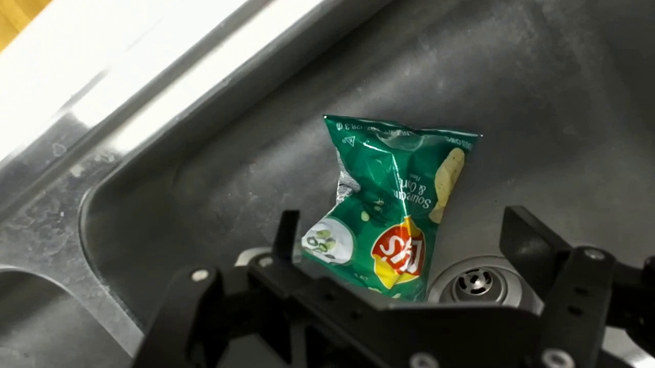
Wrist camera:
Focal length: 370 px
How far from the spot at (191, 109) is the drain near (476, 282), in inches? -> 12.1 in.
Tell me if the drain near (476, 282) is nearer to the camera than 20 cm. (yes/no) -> No.
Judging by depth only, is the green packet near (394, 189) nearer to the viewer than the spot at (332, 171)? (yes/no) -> Yes.
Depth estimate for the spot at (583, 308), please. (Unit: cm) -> 8.4 cm.
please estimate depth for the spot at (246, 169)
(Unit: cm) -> 33.4 cm.
